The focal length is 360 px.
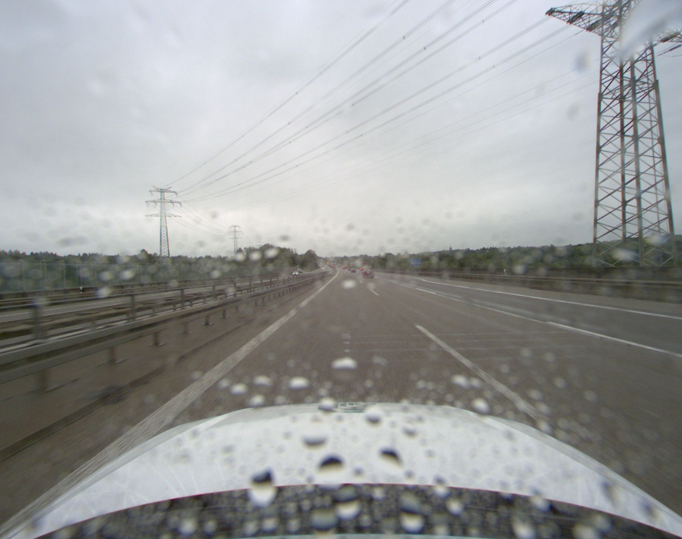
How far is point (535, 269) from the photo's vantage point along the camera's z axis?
28774mm

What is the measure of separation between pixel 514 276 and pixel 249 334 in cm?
2698

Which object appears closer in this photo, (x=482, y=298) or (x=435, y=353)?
(x=435, y=353)

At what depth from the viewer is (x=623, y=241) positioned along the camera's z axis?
2053 inches

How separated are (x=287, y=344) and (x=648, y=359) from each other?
20.6 feet

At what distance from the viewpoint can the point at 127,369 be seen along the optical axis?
542cm

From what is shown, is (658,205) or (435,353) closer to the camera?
(435,353)

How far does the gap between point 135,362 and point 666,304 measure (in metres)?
17.4

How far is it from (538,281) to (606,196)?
31.5 m

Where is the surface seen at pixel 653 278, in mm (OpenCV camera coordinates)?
(15610, 460, 17683)

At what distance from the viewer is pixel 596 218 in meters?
50.6

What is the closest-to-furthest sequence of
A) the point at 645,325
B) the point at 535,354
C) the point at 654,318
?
1. the point at 535,354
2. the point at 645,325
3. the point at 654,318

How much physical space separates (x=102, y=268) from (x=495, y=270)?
41.2 meters

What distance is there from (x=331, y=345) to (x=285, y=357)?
45.6 inches

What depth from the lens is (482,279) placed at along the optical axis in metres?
38.8

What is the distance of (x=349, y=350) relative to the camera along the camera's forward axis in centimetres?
663

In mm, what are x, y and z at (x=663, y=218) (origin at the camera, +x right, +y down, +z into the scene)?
(41470, -6430, 45580)

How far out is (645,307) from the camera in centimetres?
1280

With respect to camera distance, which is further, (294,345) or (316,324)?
(316,324)

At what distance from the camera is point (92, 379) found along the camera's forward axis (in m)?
4.92

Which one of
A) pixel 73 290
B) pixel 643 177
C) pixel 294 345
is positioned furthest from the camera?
pixel 643 177

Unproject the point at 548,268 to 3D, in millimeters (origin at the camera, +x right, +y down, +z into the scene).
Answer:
(15731, -16, 26927)

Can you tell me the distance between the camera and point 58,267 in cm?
3172
